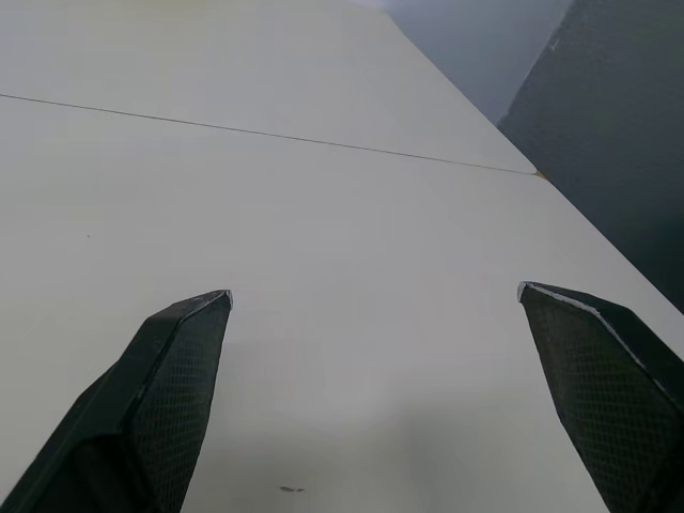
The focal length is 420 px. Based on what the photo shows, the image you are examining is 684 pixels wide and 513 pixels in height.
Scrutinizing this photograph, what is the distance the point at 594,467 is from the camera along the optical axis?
7.3 cm

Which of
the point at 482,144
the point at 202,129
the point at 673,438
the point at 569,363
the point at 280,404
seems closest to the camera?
the point at 673,438

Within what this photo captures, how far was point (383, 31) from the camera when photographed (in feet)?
1.80

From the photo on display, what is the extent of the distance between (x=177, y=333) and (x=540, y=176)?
352 millimetres

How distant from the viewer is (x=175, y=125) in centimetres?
23.2

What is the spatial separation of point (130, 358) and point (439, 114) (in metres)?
0.37

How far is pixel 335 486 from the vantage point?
0.12 metres

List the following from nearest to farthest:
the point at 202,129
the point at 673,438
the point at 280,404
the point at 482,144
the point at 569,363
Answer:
1. the point at 673,438
2. the point at 569,363
3. the point at 280,404
4. the point at 202,129
5. the point at 482,144

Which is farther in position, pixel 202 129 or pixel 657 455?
pixel 202 129

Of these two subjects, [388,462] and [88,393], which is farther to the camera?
[388,462]

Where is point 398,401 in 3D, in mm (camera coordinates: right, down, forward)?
(21, 49, 142)

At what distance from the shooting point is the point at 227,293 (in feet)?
0.34

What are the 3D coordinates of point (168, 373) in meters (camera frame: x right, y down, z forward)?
(-0.027, 0.019, 0.067)

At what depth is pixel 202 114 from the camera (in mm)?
250

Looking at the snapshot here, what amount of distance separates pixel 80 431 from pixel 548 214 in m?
0.31

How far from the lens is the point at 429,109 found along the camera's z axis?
385 mm

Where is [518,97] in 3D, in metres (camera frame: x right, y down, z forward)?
(0.328, -0.285, 0.752)

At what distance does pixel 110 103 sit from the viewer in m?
0.23

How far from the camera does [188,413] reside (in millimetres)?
75

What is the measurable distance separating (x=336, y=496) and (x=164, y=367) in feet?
0.24

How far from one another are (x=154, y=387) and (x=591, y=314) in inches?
2.92

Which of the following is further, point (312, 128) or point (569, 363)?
point (312, 128)

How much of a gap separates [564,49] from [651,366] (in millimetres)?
764
